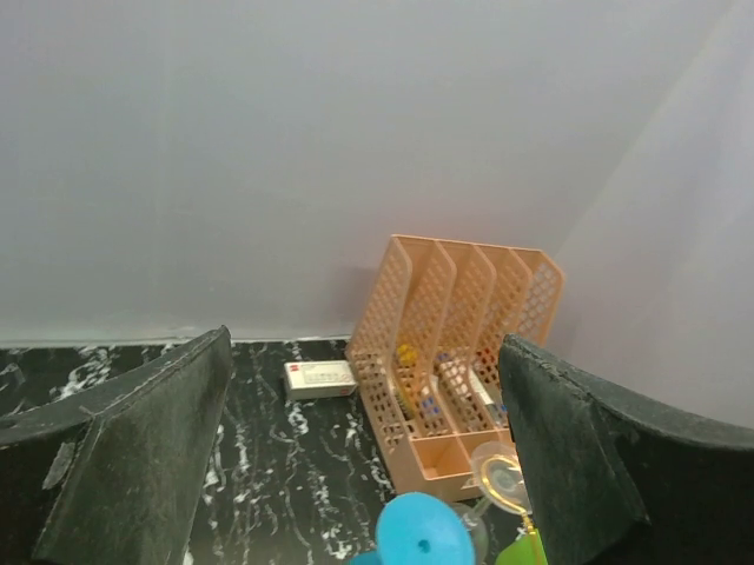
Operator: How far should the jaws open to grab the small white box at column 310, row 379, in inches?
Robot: 2.4 in
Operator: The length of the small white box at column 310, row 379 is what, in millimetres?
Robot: 120 mm
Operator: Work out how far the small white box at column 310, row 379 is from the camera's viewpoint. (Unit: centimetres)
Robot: 76.7 cm
